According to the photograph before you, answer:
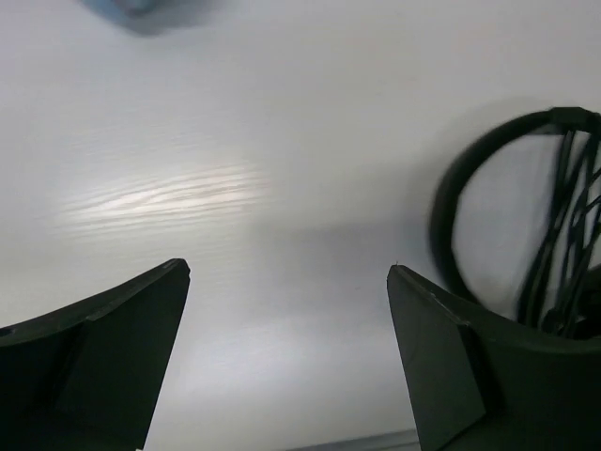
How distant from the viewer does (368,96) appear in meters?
0.268

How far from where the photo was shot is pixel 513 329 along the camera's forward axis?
0.077 m

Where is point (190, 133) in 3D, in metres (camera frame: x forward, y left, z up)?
(0.269, 0.081, 0.070)

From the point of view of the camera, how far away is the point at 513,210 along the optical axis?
0.906 feet

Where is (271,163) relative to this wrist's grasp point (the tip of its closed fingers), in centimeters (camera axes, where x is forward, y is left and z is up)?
(12.2, 1.5, 6.5)

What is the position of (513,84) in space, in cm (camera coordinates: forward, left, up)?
(26.8, -15.6, 10.6)

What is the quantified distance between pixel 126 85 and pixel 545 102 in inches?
12.11

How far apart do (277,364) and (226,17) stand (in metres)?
0.260

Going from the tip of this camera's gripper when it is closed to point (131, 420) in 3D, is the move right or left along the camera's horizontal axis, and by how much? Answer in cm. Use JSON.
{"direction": "left", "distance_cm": 4.1}

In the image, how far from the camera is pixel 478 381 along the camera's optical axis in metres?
0.072

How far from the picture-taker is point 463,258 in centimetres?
27.9

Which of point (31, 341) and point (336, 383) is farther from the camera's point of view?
point (336, 383)

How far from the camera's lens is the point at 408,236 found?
0.277 metres

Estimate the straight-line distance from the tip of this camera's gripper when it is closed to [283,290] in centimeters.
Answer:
13.4

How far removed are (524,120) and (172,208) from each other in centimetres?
25.7

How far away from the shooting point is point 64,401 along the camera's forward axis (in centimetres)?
7.4

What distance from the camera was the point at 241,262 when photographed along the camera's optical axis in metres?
0.278

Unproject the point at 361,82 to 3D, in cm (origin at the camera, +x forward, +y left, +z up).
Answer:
(26.7, -4.4, 10.7)

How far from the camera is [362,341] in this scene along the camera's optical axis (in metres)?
0.284

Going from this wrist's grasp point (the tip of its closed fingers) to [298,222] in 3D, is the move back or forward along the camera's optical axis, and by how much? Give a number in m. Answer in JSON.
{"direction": "forward", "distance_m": 0.126}

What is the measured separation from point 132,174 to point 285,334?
165mm

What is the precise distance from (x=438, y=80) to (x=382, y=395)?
9.55 inches

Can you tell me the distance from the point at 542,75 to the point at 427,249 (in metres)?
0.152

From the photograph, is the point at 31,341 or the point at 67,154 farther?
the point at 67,154
